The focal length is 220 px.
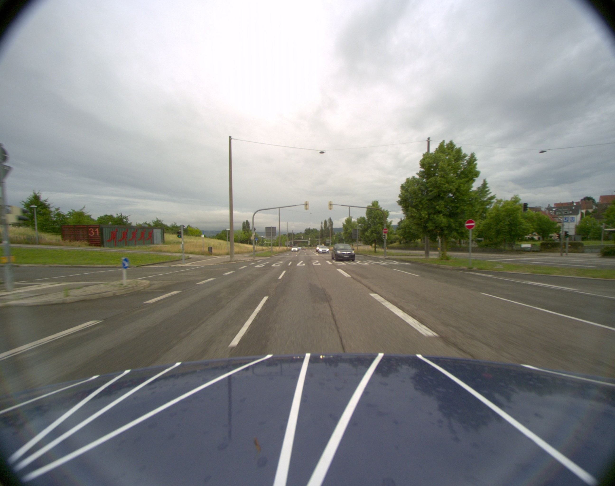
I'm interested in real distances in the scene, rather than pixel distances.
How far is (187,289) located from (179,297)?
149 cm

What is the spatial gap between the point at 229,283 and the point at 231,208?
41.3 ft

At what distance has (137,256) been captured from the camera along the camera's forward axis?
20.3m

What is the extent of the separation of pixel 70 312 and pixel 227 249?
3401cm

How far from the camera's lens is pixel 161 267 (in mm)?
16007

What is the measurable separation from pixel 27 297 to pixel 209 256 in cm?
1969

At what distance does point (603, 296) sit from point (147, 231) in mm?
44533

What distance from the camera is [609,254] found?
21.8m

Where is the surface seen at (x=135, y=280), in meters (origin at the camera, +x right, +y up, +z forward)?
(-8.43, -1.70, 10.50)

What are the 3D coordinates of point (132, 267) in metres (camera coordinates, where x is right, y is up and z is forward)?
(-12.13, -1.53, 14.84)

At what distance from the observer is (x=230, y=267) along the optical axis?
16.3 m

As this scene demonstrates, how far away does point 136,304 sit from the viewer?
252 inches

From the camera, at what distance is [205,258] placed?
2327 centimetres

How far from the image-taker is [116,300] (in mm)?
6902

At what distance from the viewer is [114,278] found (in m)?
11.0

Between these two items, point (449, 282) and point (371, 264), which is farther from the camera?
point (371, 264)

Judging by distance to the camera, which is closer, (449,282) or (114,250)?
(449,282)

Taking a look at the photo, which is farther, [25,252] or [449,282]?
[25,252]

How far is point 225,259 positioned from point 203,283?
14429mm

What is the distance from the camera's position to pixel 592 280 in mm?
9156

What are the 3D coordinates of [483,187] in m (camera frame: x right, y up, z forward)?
(13.37, 4.45, 16.52)

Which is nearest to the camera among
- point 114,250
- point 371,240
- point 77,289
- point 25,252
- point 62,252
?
point 77,289

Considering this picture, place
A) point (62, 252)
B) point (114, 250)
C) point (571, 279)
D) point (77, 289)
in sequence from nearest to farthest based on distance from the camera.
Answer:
point (77, 289) → point (571, 279) → point (62, 252) → point (114, 250)
